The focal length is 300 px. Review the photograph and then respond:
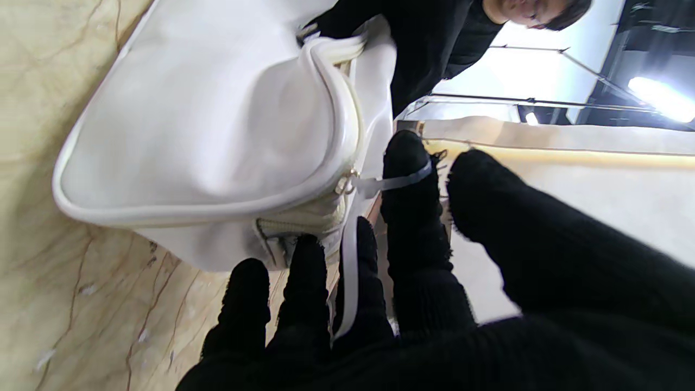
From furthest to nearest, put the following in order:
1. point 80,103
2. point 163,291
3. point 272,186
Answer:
point 163,291 > point 80,103 > point 272,186

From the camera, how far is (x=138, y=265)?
19.8cm

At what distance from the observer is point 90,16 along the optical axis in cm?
15.0

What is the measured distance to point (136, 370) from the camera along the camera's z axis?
208 mm

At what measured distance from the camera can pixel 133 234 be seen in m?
0.19

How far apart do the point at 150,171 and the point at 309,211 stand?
2.77 inches

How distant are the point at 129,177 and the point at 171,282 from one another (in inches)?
5.23

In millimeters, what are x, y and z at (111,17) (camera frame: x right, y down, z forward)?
(-128, -96, 159)

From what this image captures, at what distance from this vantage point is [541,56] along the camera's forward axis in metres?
2.05

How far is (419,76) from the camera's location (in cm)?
22.9

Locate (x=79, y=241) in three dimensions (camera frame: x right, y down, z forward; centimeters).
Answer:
(-14.8, 2.6, 16.2)

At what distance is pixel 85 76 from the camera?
0.501 ft

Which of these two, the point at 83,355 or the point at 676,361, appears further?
the point at 83,355

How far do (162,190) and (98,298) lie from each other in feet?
0.37

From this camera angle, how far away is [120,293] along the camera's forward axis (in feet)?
0.62

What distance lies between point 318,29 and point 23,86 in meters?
0.17

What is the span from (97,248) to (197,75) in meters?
0.12

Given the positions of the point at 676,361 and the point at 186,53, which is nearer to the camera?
the point at 676,361

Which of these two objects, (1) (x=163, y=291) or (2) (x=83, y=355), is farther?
(1) (x=163, y=291)

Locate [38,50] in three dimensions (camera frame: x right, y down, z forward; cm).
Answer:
(-14.2, -6.6, 13.3)

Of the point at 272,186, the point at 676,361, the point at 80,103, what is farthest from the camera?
the point at 80,103

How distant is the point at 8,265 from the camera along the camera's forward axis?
135mm

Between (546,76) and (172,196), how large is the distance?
2.56 metres
